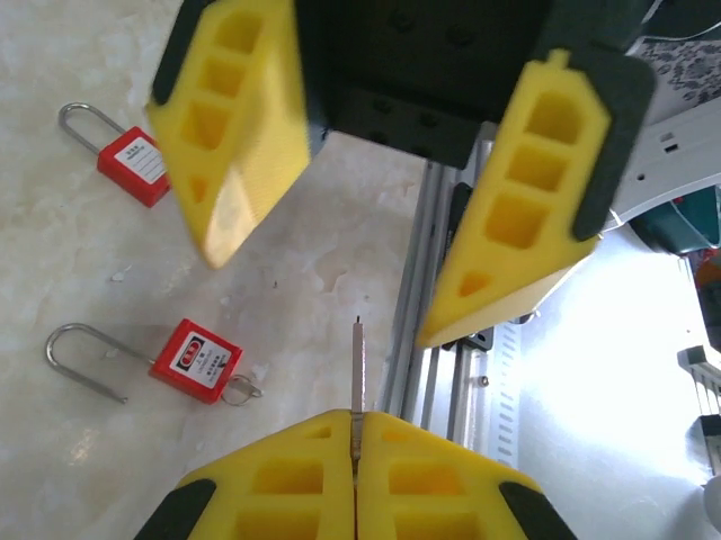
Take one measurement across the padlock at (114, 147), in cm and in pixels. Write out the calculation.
True span ≈ 3.7 cm
Edge pixels: (98, 170), (129, 129)
Span in the image = sqrt((129 - 98)^2 + (170 - 129)^2) = 51 px
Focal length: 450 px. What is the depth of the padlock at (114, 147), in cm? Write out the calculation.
Depth = focal length * true span / span in the image = 450 * 3.7 / 51 = 32.6 cm
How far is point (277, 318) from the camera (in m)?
0.344
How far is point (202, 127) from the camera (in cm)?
10.6
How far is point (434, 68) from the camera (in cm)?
12.8
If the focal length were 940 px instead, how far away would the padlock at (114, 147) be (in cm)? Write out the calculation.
Depth = focal length * true span / span in the image = 940 * 3.7 / 51 = 68.2 cm
